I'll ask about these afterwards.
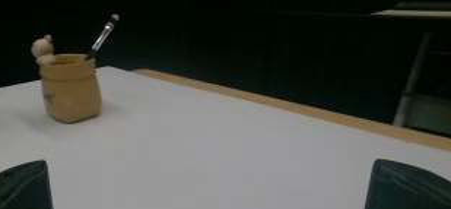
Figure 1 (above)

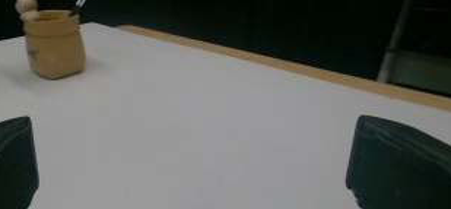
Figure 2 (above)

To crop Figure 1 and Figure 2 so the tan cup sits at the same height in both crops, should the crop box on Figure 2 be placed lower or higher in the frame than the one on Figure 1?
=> Higher.
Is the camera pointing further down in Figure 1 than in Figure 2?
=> No.
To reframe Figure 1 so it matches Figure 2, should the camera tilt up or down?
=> Down.
